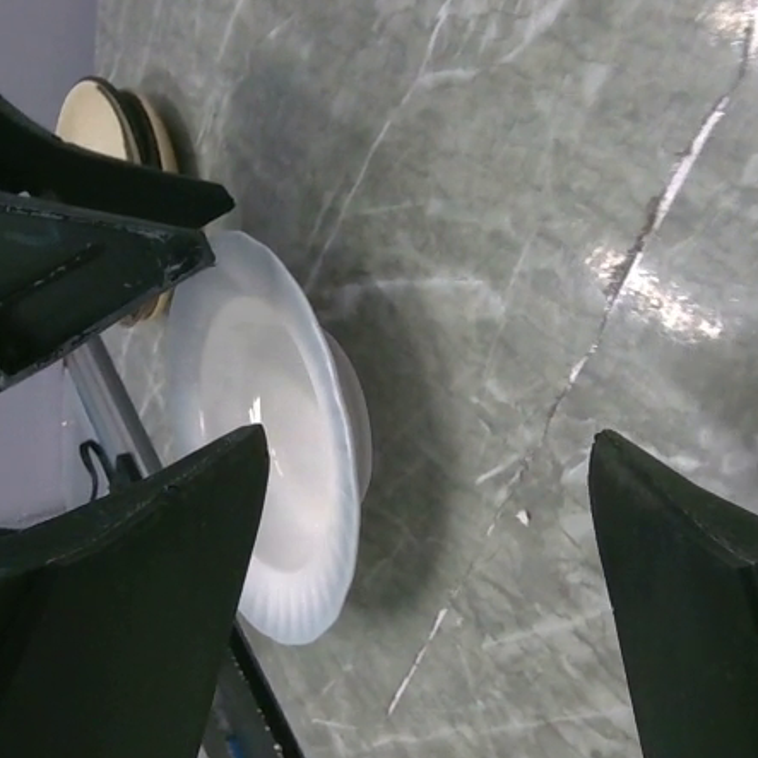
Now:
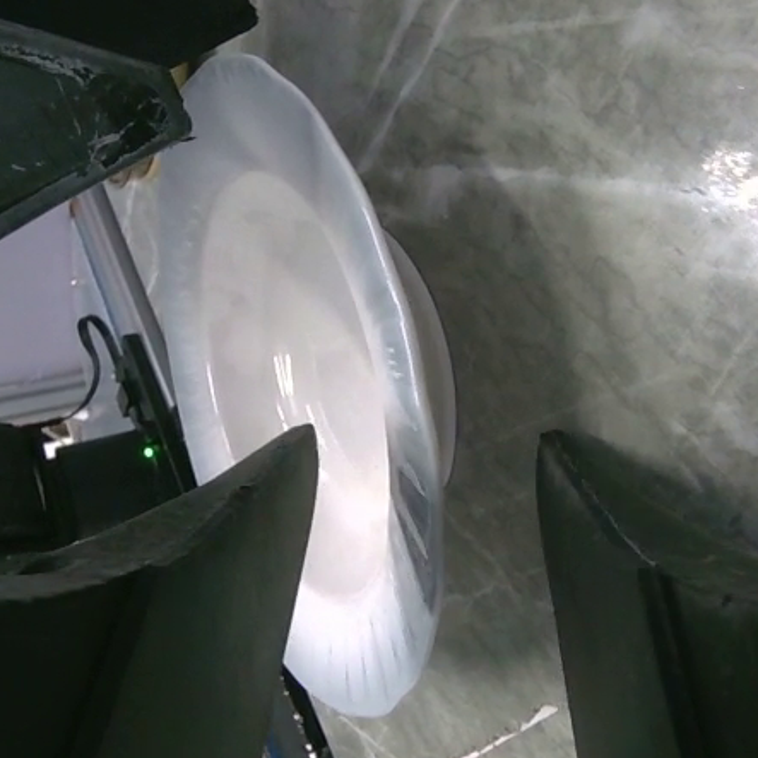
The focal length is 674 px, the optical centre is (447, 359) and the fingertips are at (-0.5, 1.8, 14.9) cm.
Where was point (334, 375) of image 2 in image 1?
[291, 425]
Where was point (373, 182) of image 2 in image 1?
[312, 298]
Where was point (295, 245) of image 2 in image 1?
[264, 340]
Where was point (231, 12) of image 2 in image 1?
[219, 201]
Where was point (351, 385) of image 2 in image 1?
[303, 428]
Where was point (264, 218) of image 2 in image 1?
[244, 326]
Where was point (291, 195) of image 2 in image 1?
[262, 308]
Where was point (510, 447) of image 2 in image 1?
[401, 441]
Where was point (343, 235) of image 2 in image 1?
[296, 319]
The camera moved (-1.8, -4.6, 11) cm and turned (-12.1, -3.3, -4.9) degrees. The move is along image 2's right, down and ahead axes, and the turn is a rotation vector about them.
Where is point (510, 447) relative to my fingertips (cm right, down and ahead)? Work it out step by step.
Same point in image 1: (401, 441)
Lens distortion: small
Corrected for the turn = (401, 441) rotated by (12.1, 3.3, 4.9) degrees = (439, 296)
Parallax in y = 296 - 447 = -151 px
Pixels from centre = 296 - 359 = -63 px
Depth = (focal length * move down - pixels from centre * move ahead) / parallax = (674 * (-4.6) - (-63) * 11) / (-151) = (-3100.4 - (-693)) / (-151) = -2407.4 / (-151) = 15.9 cm
Right of the camera = (x - centre x) * depth / focal length = (510 - 447) * 15.9 / 674 = 1.5 cm
Down from the camera = (y - centre y) * depth / focal length = (447 - 359) * 15.9 / 674 = 2.1 cm
From the fingertips = (right, down, depth) - fingertips = (1.5, 2.1, 15.9) - (-0.5, 1.8, 14.9) = (2.0, 0.3, 1.0) cm
Between the fingers? maybe
